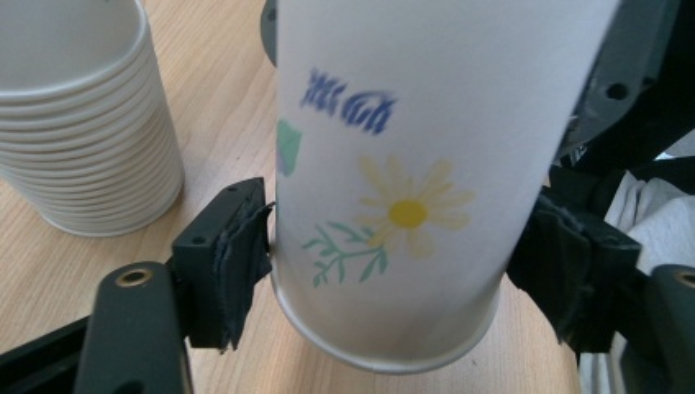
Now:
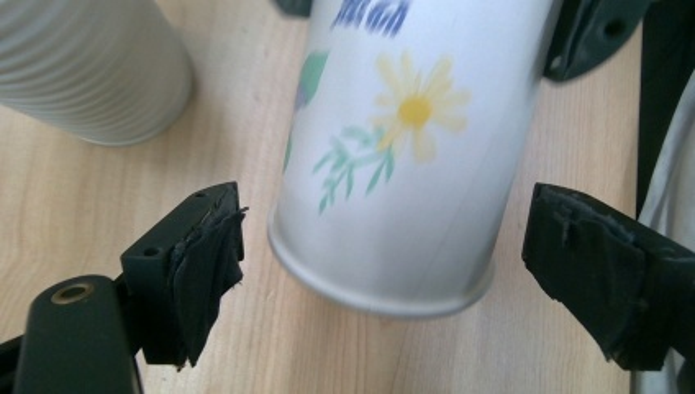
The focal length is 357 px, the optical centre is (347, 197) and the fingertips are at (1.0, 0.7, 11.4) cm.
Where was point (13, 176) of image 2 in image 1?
out of view
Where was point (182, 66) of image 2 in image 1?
[178, 175]
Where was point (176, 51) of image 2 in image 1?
[175, 161]
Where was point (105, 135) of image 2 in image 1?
[81, 222]
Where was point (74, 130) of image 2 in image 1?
[52, 212]
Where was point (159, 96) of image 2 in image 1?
[150, 194]
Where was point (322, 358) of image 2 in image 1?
out of view
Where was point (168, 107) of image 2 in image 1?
[153, 206]
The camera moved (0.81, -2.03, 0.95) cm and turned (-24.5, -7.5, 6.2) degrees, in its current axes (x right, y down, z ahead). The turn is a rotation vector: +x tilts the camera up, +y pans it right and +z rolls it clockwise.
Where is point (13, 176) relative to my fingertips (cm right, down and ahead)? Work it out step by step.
In image 1: out of view, so can't triangulate
Depth ≈ 17.2 cm
Right of the camera = (x − centre x) × depth / focal length = (13 − 347) × 17.2 / 357 = -16.1 cm
Down from the camera = (y − centre y) × depth / focal length = (176 − 197) × 17.2 / 357 = -1.0 cm
Offset = (right, down, depth) − fingertips = (-16.1, -1.0, 17.2) − (1.0, 0.7, 11.4) = (-17.1, -1.7, 5.8) cm
Is that point where the fingertips would close? no
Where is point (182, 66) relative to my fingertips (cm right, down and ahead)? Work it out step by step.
In image 1: (178, 175)
Lens distortion: small
Corrected for the turn = (178, 175) rotated by (24.5, 7.5, -6.2) degrees = (207, 32)
Parallax in y = 32 − 66 = -34 px
Pixels from centre = 32 − 197 = -165 px
Depth = (focal length × move down − pixels from centre × move ahead) / parallax = (357 × (-2.03) − (-165) × 0.95) / (-34) = (-724.71 − (-156.75)) / (-34) = -567.96 / (-34) = 16.7 cm
Right of the camera = (x − centre x) × depth / focal length = (182 − 347) × 16.7 / 357 = -7.7 cm
Down from the camera = (y − centre y) × depth / focal length = (66 − 197) × 16.7 / 357 = -6.1 cm
Offset = (right, down, depth) − fingertips = (-7.7, -6.1, 16.7) − (1.0, 0.7, 11.4) = (-8.7, -6.8, 5.3) cm
Is that point where the fingertips would close? no
